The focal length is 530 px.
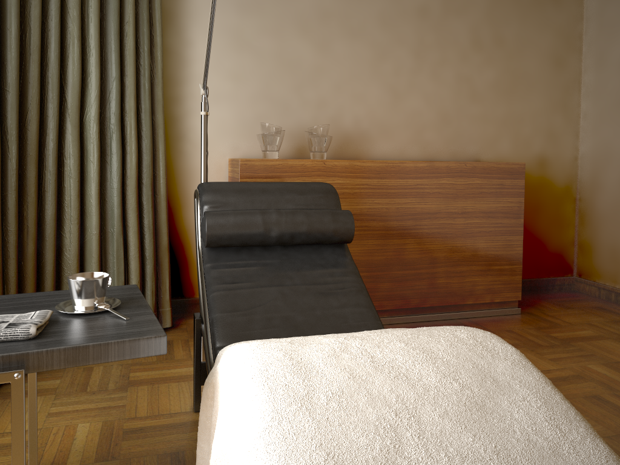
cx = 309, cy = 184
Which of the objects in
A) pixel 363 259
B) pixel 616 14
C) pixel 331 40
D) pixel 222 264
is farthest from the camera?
pixel 616 14

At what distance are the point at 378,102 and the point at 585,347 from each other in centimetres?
175

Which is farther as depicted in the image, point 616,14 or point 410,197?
point 616,14

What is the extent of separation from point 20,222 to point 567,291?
3.42m

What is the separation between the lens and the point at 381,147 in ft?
11.0

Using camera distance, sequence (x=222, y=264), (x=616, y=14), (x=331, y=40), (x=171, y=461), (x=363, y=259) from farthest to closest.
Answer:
(x=616, y=14)
(x=331, y=40)
(x=363, y=259)
(x=222, y=264)
(x=171, y=461)

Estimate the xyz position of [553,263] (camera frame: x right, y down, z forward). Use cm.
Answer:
(170, 55, 374)

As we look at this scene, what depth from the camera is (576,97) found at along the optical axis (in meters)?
3.73

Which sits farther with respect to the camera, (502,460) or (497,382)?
(497,382)

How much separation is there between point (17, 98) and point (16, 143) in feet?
0.57

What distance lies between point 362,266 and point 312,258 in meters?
0.92

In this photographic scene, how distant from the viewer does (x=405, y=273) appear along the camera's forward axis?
2934 mm

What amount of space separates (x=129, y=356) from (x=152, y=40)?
199cm

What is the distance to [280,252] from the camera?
1995 millimetres

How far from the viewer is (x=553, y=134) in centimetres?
369

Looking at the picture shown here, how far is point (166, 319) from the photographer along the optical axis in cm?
275

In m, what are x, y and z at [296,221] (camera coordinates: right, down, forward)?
(-0.05, 0.14, 1.96)

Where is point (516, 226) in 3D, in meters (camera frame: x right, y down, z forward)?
(1.20, 0.25, 3.12)

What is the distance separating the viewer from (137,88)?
2638 mm

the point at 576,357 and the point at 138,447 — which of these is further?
the point at 576,357

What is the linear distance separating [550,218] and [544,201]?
0.13 m

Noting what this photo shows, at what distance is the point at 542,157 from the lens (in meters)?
3.68

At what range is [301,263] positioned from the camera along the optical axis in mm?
1967
